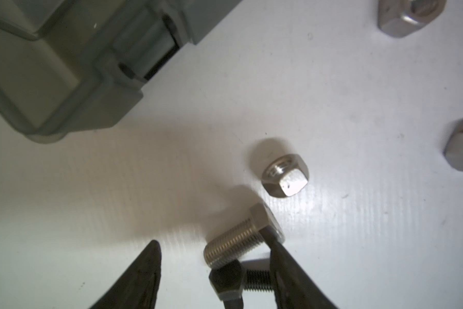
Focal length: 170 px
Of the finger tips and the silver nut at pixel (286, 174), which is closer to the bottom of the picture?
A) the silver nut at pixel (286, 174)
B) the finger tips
B
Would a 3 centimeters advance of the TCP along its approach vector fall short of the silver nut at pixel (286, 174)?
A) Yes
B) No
B
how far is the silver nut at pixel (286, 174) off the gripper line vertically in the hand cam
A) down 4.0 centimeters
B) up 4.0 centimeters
B
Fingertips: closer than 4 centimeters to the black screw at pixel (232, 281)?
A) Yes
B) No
A
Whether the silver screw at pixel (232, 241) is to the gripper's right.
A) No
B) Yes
B
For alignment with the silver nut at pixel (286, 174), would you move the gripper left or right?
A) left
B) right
B
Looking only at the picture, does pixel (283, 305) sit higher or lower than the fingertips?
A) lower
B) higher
A
